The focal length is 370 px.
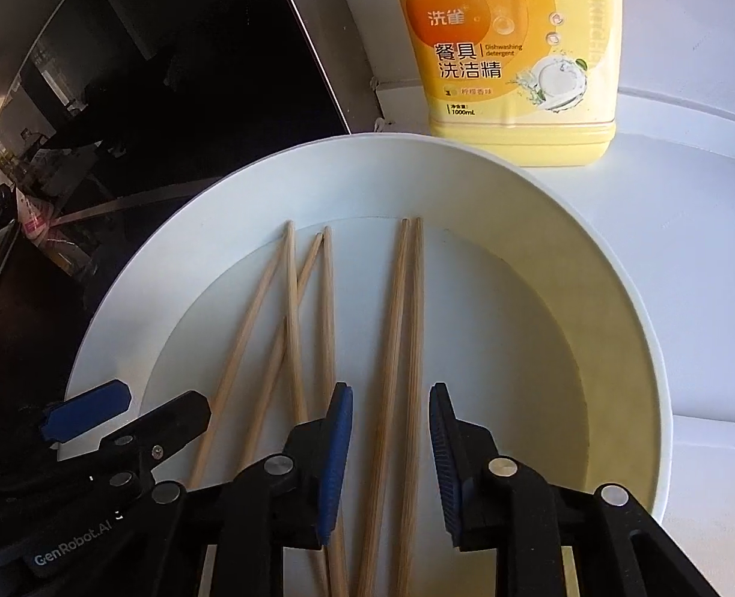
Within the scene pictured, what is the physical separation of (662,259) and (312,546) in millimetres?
234

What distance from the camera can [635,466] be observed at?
0.270ft

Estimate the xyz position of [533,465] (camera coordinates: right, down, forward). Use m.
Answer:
(0.067, 0.068, 0.129)

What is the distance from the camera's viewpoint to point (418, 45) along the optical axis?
185mm

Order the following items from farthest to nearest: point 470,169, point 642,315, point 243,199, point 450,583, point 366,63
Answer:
point 366,63, point 243,199, point 470,169, point 450,583, point 642,315

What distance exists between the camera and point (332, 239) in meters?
0.226

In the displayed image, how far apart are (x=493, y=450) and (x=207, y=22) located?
12.13 inches

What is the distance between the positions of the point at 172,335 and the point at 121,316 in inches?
1.64

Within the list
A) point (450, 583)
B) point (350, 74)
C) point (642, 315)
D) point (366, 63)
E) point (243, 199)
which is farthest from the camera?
point (366, 63)

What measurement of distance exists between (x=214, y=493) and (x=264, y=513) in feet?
0.064

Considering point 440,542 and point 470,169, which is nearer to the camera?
point 440,542

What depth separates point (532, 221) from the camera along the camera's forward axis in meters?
0.144

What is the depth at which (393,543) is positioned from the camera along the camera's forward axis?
5.02 inches

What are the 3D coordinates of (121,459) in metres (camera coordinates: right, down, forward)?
(-0.081, 0.050, 0.092)

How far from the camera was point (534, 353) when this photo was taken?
0.154 metres

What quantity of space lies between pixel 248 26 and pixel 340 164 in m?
0.137

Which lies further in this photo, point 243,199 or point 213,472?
point 243,199

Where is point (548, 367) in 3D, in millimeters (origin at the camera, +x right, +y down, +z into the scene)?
(80, 30, 147)

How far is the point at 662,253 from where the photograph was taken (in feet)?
0.574

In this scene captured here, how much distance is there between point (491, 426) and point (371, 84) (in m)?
0.294

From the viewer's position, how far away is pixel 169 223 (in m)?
0.207

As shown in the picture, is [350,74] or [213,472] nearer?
[213,472]

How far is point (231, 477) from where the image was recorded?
165 mm
